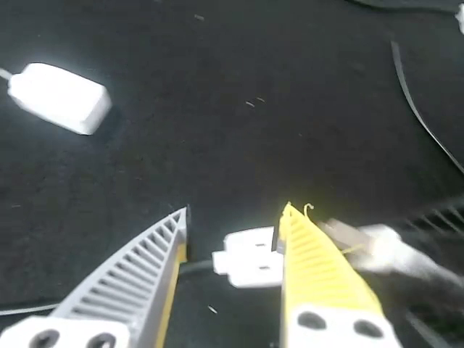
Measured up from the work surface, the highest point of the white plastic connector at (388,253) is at 10 centimetres.
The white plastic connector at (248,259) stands 2 centimetres high.
